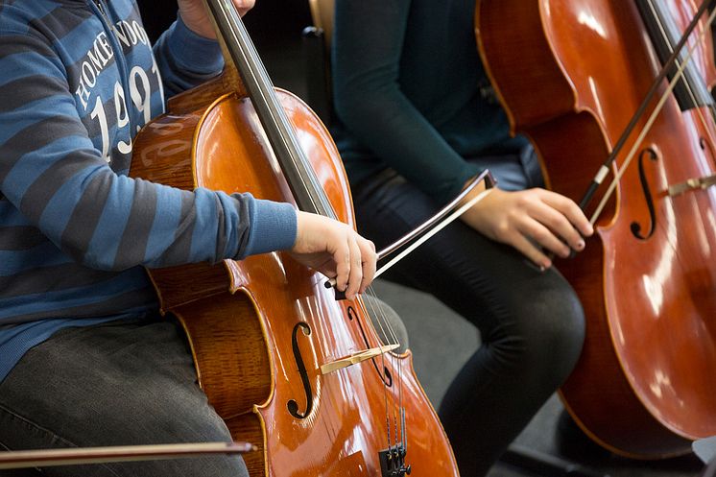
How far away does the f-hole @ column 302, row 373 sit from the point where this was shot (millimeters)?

1557

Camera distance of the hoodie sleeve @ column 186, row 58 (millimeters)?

1857

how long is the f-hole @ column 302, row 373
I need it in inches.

4.5

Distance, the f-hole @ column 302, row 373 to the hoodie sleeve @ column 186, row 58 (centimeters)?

54.4

